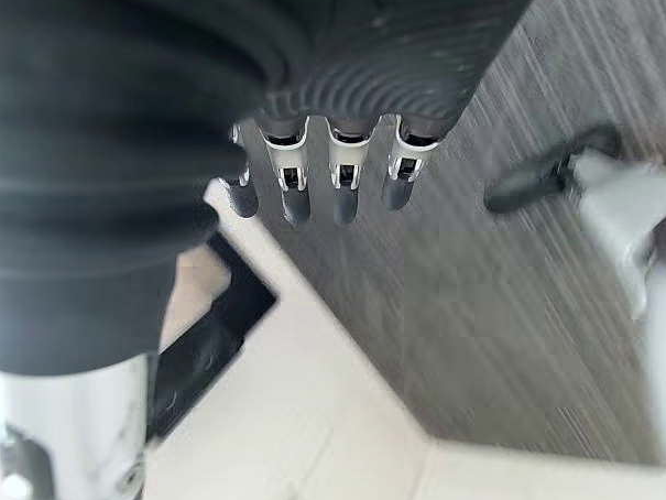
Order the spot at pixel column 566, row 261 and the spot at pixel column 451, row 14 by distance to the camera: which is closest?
The spot at pixel column 451, row 14.
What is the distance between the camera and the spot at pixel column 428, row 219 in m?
0.814 metres.
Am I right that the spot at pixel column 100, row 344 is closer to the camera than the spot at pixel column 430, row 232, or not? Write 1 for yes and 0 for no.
1
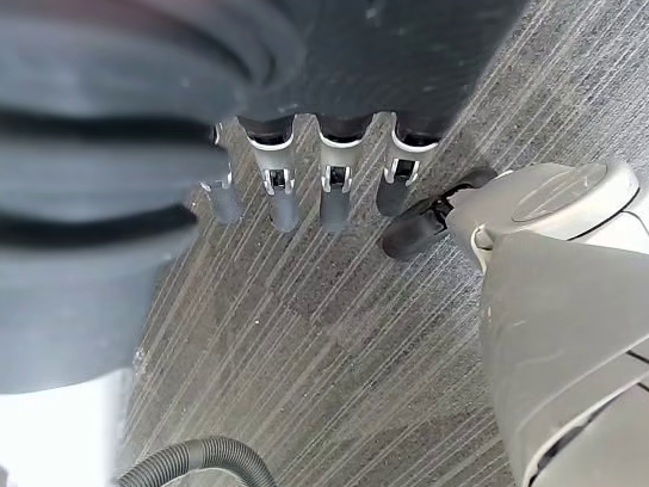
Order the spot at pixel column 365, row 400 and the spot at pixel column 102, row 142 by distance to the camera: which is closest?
The spot at pixel column 102, row 142.
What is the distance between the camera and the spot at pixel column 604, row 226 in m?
0.213 metres.
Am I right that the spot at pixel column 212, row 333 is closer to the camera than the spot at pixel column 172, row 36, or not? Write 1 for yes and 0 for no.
0
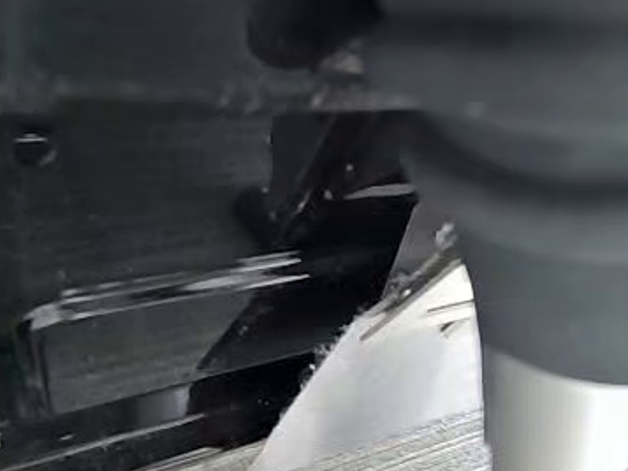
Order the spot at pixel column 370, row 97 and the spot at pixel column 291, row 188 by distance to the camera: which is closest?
The spot at pixel column 370, row 97.
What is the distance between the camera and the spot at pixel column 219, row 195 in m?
0.100 metres.
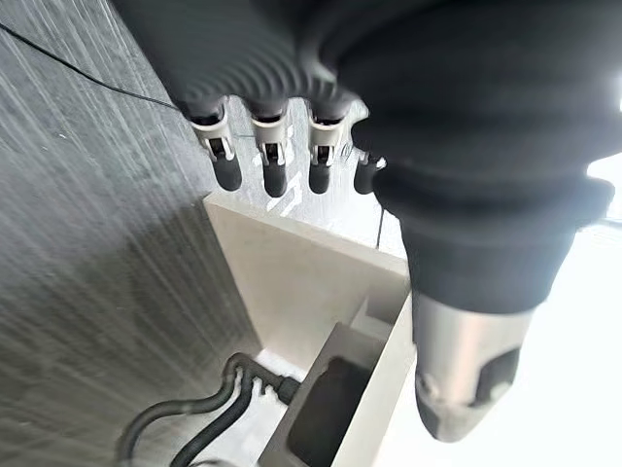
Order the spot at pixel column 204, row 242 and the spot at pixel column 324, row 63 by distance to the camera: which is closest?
The spot at pixel column 324, row 63.
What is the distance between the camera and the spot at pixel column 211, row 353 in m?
1.361 metres.
